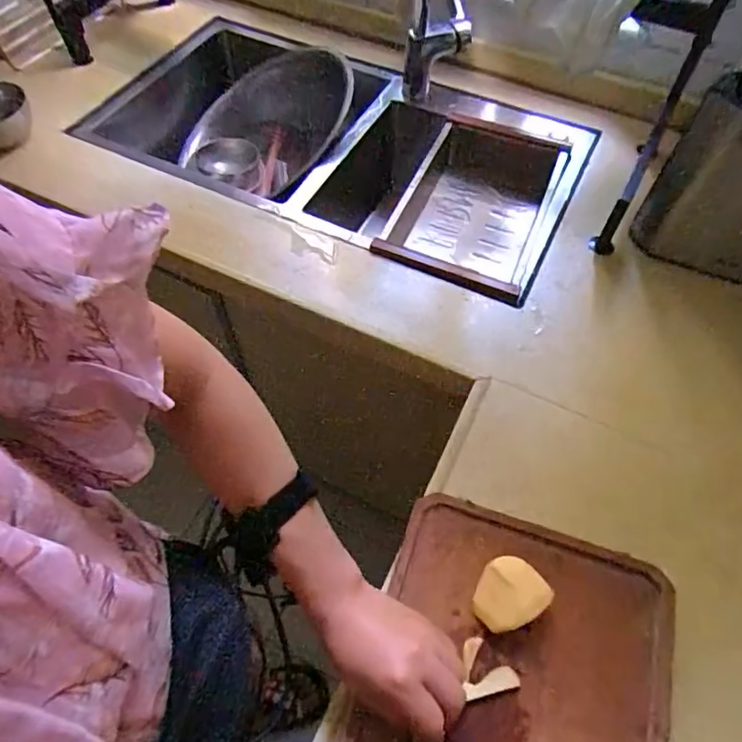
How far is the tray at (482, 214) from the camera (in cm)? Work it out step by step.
Opposite edges: (504, 131), (447, 281)
Actual span ~ 24.0 cm
Span in pixels = sqrt((504 - 447)**2 + (281 - 131)**2) = 160 px
Focal length ~ 550 px
Depth = focal length * actual span / span in pixels = 550 * 24.0 / 160 = 82.5 cm
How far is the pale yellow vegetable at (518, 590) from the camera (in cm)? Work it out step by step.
Opposite edges: (534, 568), (481, 622)
Actual span ~ 6.6 cm
Span in pixels = sqrt((534 - 481)**2 + (622 - 568)**2) = 76 px
Depth = focal length * actual span / span in pixels = 550 * 6.6 / 76 = 47.8 cm
